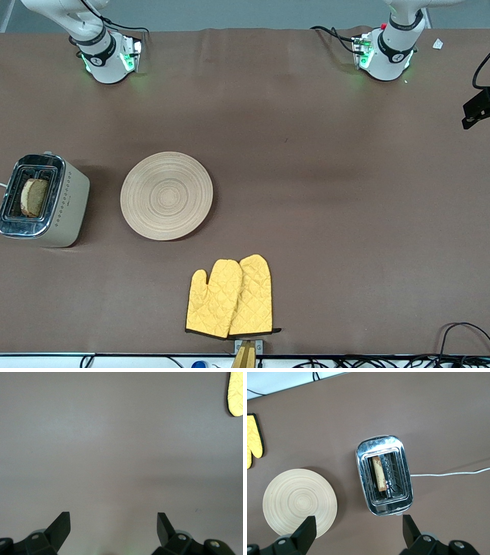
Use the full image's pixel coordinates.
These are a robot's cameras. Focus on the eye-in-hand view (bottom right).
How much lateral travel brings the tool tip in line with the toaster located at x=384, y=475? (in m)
right by 0.064 m
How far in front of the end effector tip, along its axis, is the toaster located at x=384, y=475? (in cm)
32.1 cm
